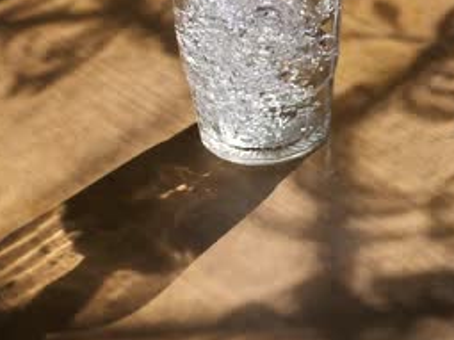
The clear glass tumbler sits 875 mm from the camera.
